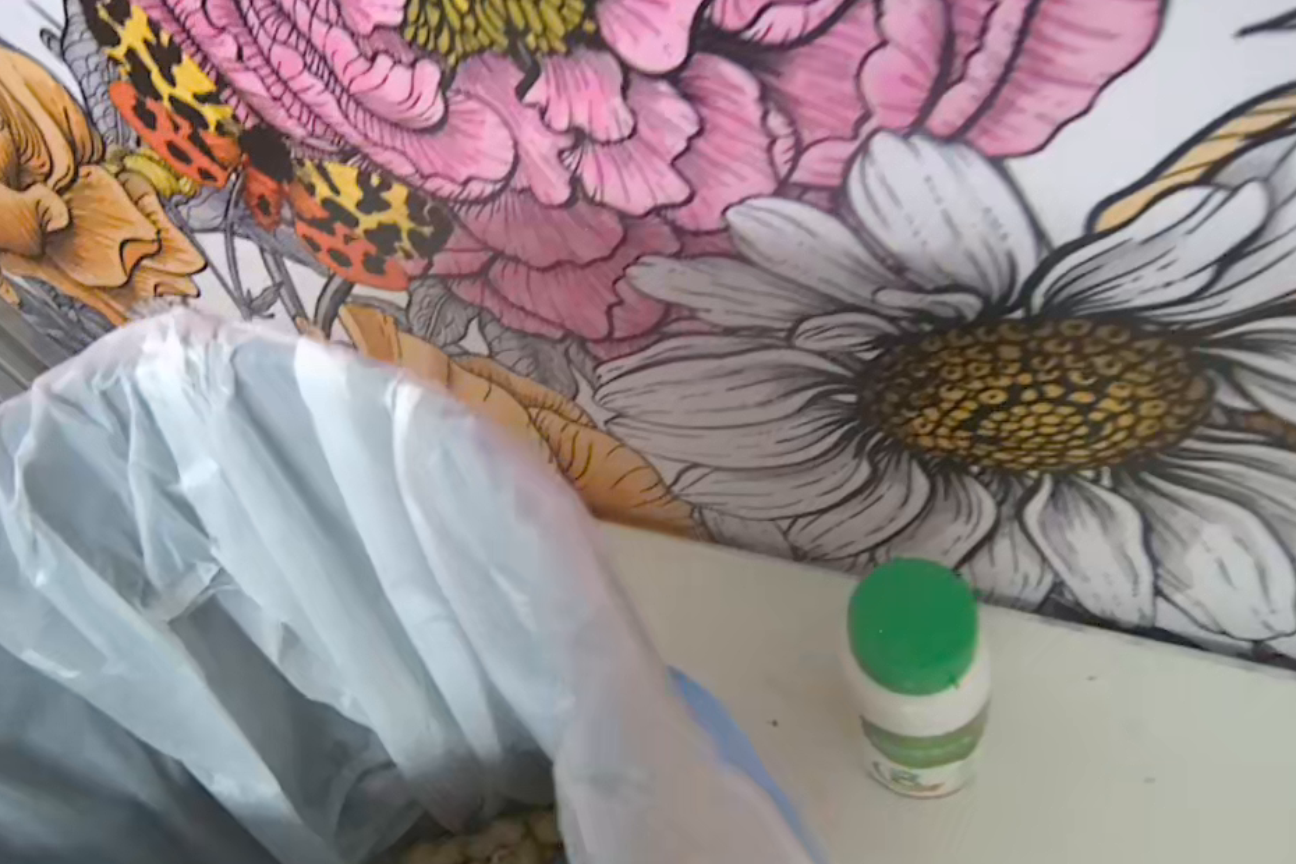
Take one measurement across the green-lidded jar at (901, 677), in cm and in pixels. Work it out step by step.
True size ≈ 4.4 cm
Opposite edges: (847, 677), (988, 677)
Apparent size = 988 - 847 = 141 px
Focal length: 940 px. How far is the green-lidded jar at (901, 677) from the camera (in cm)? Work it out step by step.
Depth = focal length * true size / apparent size = 940 * 4.4 / 141 = 29.3 cm
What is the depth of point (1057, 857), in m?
0.35
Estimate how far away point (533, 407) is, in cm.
44.7
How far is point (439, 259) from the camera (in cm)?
38.2
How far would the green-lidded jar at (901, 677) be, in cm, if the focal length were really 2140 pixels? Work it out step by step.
Depth = focal length * true size / apparent size = 2140 * 4.4 / 141 = 66.8 cm
